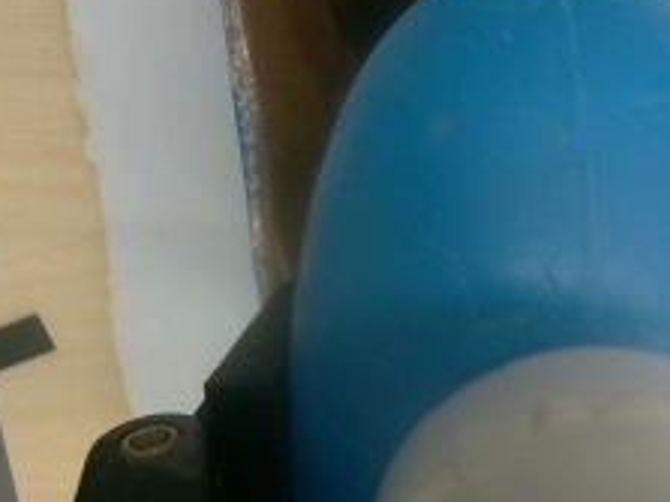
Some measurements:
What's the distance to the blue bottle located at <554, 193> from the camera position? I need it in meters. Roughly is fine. 0.08 m
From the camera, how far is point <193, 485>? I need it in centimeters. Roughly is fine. 7 cm
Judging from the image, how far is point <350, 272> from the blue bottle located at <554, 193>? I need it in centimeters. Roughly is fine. 3 cm
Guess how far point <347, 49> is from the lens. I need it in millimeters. 218 mm
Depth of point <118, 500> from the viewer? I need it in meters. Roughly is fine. 0.07 m
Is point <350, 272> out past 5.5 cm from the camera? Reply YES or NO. YES
